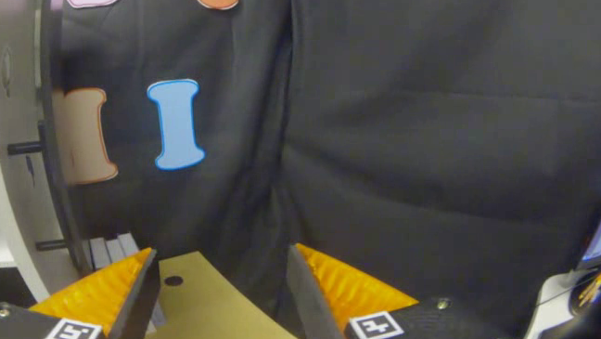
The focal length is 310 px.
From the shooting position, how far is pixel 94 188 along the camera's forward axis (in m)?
0.787

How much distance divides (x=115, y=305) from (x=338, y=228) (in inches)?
37.33

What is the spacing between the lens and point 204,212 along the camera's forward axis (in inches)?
41.32

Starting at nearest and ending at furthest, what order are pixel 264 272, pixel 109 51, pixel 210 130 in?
pixel 109 51 < pixel 210 130 < pixel 264 272

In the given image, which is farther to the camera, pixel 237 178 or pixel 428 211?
pixel 237 178

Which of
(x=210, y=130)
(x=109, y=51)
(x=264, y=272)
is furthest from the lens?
(x=264, y=272)

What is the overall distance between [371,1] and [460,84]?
396mm

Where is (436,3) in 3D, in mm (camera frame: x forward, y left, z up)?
(621, -397, 456)

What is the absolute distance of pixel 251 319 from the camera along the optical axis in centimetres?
74.4

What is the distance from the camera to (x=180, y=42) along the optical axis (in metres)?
0.837

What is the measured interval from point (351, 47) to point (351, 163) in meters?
0.403

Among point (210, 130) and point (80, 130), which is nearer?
point (80, 130)

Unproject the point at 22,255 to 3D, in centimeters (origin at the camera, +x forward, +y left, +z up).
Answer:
(14.3, 19.5, -8.6)

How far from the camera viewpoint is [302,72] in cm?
103.6

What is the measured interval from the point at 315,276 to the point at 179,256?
1.068 m

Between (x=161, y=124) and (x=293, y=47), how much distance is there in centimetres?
58.6

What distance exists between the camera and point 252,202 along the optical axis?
3.864 ft

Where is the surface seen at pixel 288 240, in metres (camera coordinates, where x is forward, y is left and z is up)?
(1.255, 0.037, -0.341)

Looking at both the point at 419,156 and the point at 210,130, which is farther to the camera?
the point at 210,130

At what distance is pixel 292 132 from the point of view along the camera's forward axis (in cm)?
111.8

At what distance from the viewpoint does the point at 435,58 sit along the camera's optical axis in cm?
67.4

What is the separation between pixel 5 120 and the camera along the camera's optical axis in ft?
0.461

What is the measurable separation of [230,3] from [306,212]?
0.916m
